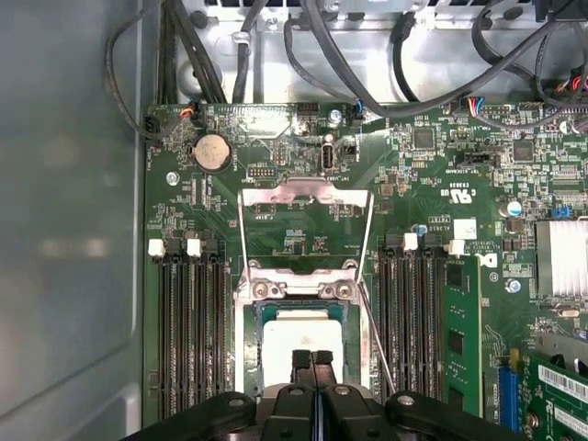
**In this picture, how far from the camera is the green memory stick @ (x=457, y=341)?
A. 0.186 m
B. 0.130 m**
A.

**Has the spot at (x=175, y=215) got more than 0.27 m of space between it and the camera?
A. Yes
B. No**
B.

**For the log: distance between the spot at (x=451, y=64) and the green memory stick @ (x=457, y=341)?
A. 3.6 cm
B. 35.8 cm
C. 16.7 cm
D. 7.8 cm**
C.

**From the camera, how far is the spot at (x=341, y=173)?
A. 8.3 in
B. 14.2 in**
A.

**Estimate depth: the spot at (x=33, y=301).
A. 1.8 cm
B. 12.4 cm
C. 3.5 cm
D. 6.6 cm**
B.

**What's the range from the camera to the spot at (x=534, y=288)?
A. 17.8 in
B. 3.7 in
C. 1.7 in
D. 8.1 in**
D.

